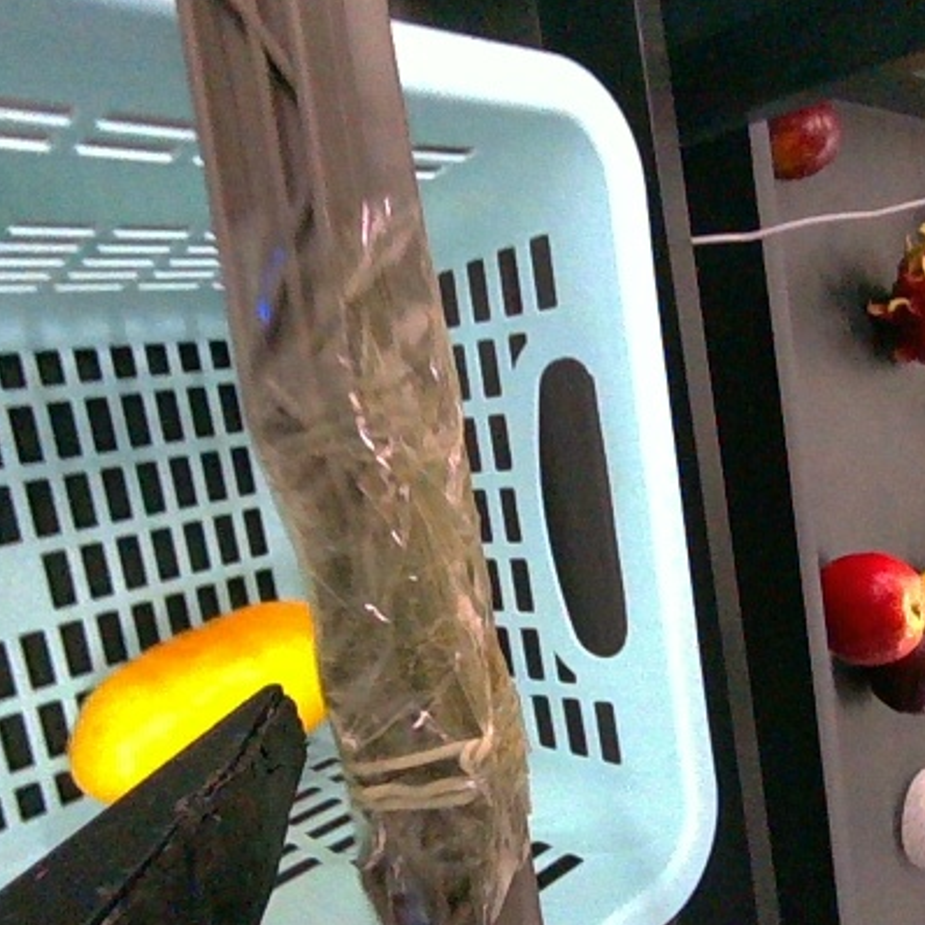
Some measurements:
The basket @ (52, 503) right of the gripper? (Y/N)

N

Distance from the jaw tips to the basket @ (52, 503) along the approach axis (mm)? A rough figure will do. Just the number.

231

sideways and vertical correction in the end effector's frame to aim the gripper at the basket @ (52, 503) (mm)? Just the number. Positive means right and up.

(-209, -96)

